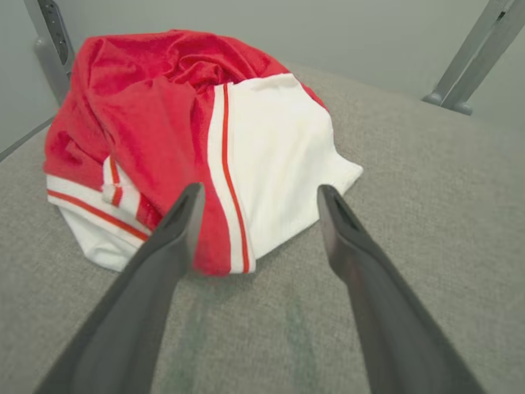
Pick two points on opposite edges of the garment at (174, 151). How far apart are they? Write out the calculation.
Actual size ≈ 19.9 cm
Edge pixels: (44, 145), (346, 159)
Size in the image = √((346 − 44)² + (159 − 145)²) = 302 px
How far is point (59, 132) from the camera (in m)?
0.172
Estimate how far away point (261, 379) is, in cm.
13.1
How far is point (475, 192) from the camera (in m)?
0.215
